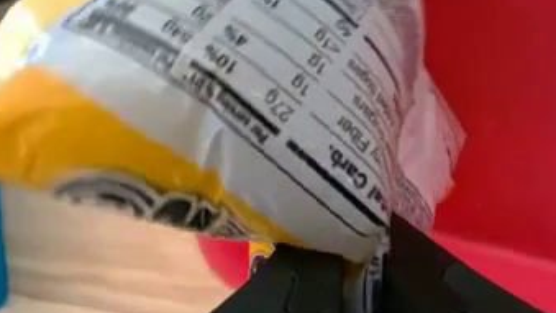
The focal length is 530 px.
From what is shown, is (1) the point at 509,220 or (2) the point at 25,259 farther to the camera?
(2) the point at 25,259

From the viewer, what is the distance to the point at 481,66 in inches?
6.73

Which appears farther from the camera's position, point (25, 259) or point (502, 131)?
point (25, 259)

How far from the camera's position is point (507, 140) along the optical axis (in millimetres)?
170

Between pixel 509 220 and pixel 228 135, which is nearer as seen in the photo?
pixel 228 135

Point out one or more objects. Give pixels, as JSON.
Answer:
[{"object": "yellow noodle packet", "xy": [222, 84]}]

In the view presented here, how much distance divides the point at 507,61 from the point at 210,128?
0.408 ft

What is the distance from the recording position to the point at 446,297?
2.55 inches

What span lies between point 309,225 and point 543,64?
11.8 centimetres

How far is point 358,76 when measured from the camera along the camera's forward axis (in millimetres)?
86

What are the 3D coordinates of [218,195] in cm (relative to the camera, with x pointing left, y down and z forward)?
(0.9, 0.6, 8.1)

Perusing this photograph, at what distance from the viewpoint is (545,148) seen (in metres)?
0.164

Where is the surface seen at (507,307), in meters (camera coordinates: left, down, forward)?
(-0.027, 0.018, 0.063)

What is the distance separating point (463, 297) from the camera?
6.5cm

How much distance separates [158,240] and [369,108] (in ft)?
0.674

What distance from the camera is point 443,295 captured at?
0.065 m

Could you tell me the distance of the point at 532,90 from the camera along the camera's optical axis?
16.4 cm
